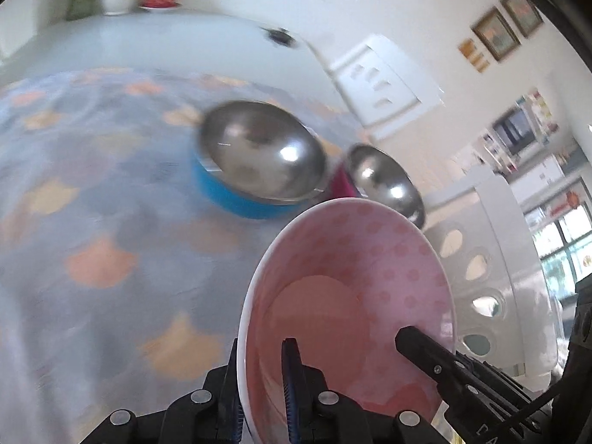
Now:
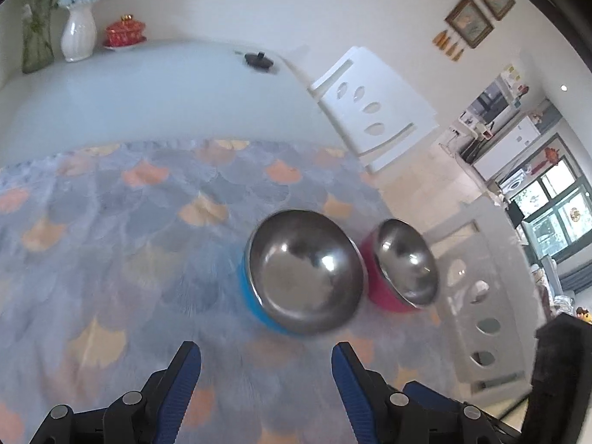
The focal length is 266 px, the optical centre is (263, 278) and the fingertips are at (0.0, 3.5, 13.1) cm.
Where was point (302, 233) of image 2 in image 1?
[263, 124]
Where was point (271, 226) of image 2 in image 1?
[227, 112]
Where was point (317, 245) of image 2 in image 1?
[277, 139]
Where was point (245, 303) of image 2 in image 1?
[197, 187]
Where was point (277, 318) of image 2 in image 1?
[223, 183]
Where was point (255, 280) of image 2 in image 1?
[203, 150]
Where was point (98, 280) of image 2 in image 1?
[72, 148]
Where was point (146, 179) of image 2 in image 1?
[142, 91]
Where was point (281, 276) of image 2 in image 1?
[234, 157]
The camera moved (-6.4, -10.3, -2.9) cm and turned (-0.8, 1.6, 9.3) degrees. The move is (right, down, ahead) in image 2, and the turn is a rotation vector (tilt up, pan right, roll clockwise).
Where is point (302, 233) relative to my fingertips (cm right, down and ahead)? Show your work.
Match in image 1: (263, 124)
Lens distortion: too large to triangulate
Depth by eye ≈ 24.8 cm
Right of the camera = (x - centre x) · depth / focal length = (302 - 263) · 24.8 / 266 = 3.6 cm
Down from the camera = (y - centre y) · depth / focal length = (233 - 278) · 24.8 / 266 = -4.2 cm
From the fingertips = (right, down, depth) - fingertips = (3.6, -4.2, 24.8) - (0.0, 3.5, 13.1) = (3.6, -7.7, 11.7) cm
Between the fingers? no
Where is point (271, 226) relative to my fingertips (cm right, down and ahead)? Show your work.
Match in image 1: (227, 112)
Lens distortion: too large to triangulate
Depth by eye ≈ 22.9 cm
Right of the camera ≈ 0.6 cm
Down from the camera ≈ -4.6 cm
From the fingertips = (right, down, depth) - fingertips = (0.6, -4.6, 22.9) - (0.0, 3.5, 13.1) = (0.6, -8.1, 9.8) cm
Between the fingers? no
